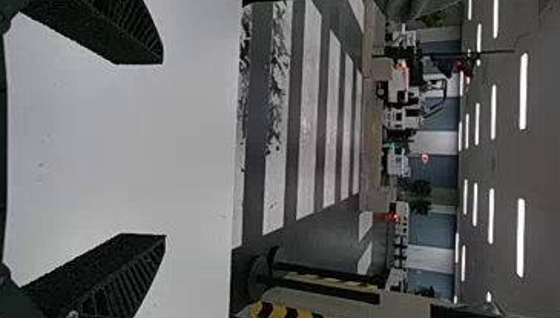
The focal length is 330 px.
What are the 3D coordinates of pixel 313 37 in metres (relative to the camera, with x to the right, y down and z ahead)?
(0.363, -1.307, 3.538)

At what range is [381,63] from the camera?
6445mm

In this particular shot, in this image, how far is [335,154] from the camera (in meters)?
4.593

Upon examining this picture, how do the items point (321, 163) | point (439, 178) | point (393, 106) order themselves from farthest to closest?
point (439, 178)
point (393, 106)
point (321, 163)

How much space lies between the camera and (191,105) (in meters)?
0.560

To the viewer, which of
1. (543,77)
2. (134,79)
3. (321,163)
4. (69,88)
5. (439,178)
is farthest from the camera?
(439,178)

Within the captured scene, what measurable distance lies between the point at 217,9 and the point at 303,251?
317.0 cm

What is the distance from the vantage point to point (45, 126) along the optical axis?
13.75 inches

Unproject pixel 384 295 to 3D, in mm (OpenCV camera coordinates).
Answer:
(833, 1091, 2674)

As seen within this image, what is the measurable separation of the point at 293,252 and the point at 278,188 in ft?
2.600

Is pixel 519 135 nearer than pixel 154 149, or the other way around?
pixel 154 149

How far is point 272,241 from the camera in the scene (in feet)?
9.088

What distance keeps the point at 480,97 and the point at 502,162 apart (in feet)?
10.939

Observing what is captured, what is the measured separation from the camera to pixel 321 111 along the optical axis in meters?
3.890

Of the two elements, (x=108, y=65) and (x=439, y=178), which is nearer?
(x=108, y=65)

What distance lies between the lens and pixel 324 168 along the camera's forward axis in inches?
162.46

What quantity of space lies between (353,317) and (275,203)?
1025 mm

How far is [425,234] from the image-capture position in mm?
12069

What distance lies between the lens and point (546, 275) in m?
4.276

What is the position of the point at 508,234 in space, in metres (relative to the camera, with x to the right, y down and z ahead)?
(4.255, 1.402, 6.131)

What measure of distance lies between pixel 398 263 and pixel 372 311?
11.372 metres

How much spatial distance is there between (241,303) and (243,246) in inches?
15.68

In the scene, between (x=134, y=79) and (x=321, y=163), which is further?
(x=321, y=163)
